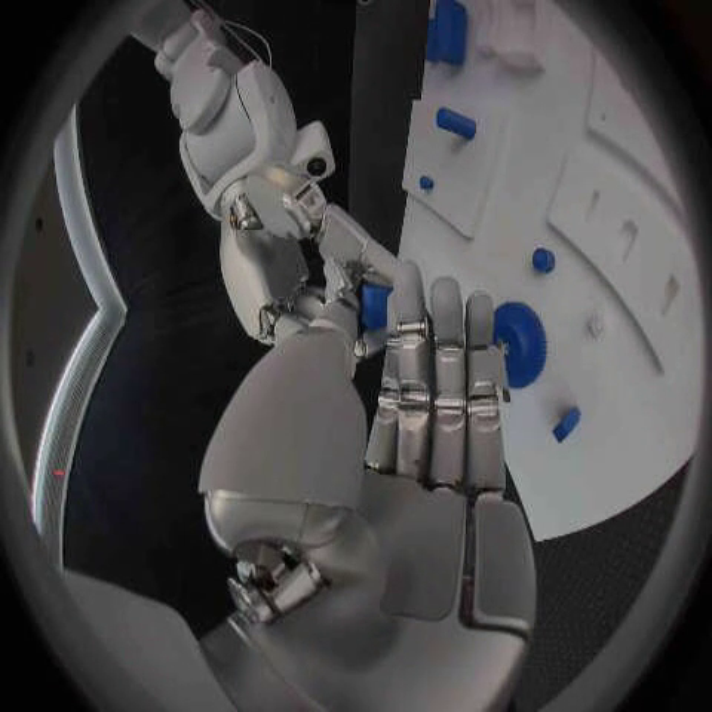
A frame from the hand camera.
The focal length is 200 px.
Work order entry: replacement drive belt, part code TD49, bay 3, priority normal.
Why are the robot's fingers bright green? The robot's fingers are not green; they are silver-grey.
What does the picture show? Two grey robotic hands are beside a white surface with several blue parts on it, seen through a round, dark-edged view.
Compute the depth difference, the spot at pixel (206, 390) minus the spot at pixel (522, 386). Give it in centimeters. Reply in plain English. The spot at pixel (206, 390) is 66.2cm farther back.
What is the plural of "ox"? Oxen
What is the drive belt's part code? The drive belt's part code is TD49.
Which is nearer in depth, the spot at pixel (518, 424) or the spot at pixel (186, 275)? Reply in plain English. That's the spot at pixel (518, 424).
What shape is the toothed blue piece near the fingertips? Round, like a disc
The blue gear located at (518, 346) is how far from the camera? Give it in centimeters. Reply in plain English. 13.2cm or so.
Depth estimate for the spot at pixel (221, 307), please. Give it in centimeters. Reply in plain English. Maybe 115.9cm.
